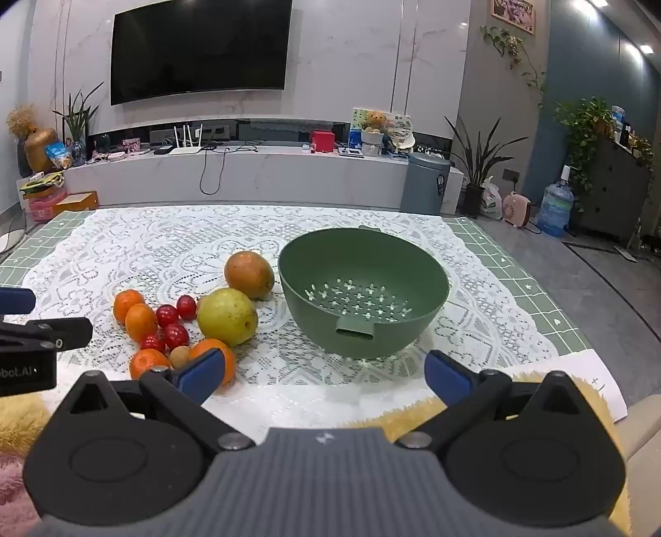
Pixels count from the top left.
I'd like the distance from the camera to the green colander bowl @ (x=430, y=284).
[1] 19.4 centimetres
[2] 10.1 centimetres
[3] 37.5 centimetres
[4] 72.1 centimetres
[3]

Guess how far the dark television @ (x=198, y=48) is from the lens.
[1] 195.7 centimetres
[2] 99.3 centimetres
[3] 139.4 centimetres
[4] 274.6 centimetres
[3]

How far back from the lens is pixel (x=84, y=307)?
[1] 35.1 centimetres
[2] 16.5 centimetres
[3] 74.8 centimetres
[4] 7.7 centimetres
[1]

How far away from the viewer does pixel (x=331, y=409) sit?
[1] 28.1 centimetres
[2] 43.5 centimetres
[1]

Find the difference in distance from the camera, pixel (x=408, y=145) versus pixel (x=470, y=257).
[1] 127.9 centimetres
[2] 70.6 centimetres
[1]

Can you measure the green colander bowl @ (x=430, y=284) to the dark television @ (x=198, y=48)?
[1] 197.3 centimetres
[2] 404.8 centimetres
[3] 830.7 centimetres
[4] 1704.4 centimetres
[1]

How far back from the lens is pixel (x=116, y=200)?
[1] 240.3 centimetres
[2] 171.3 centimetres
[2]

